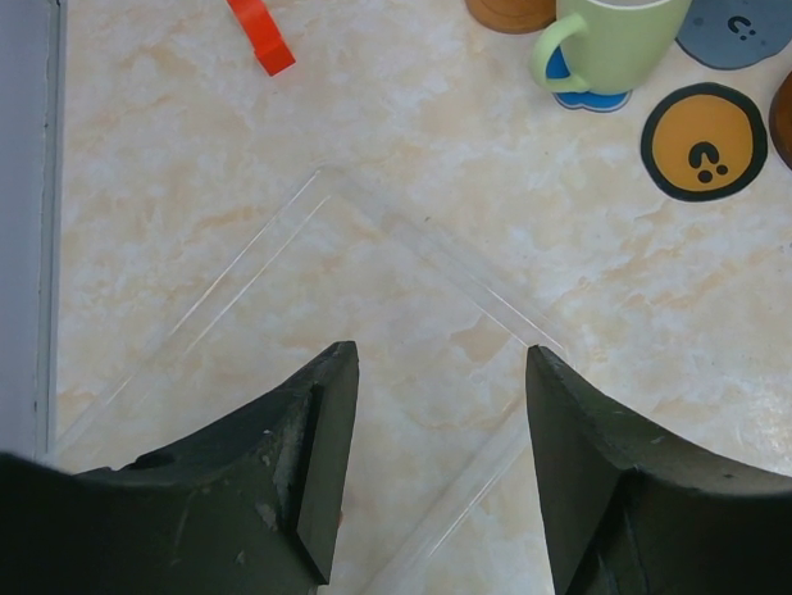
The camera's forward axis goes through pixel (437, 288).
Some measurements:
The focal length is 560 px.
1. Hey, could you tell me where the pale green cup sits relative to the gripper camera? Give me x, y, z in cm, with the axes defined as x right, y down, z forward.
(10.3, -15.1, 31.9)
